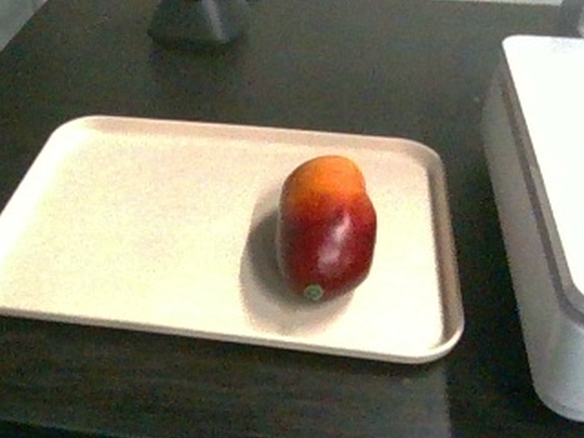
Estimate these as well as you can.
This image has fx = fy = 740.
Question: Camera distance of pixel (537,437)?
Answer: 383 millimetres.

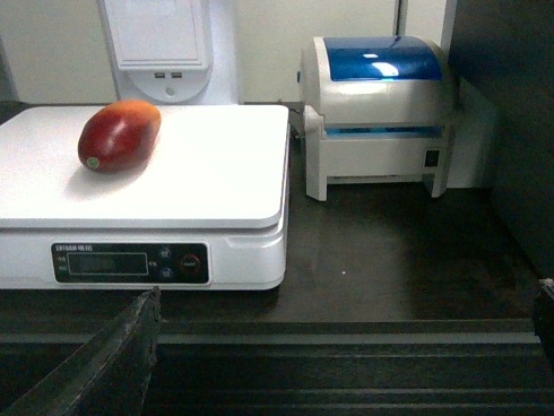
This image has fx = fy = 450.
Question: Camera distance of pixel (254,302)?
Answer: 412 millimetres.

